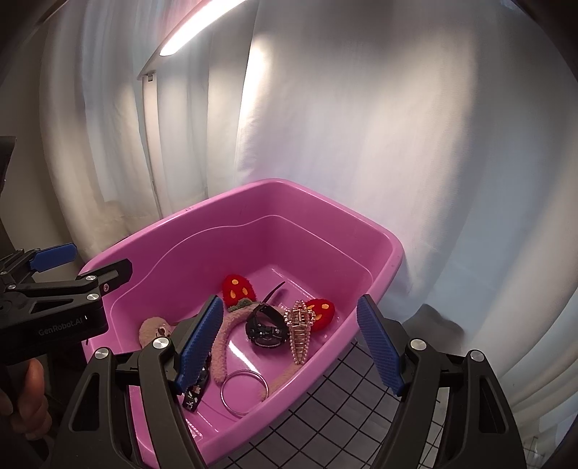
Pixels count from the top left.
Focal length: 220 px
(1) camera distance: the surface at (366, 124) less than the surface at (116, 275)? (yes/no)
Solution: no
(2) How far back from the lens is the surface at (239, 69)?
Solution: 31 cm
(3) In the actual world, the surface at (251, 321) is how far from the surface at (363, 254)?
Solution: 19 cm
(4) At what distance from the camera does the surface at (434, 244) appear?
Solution: 20 cm
(5) Along the viewing direction, how far away is the surface at (363, 254)?
Solution: 31 cm
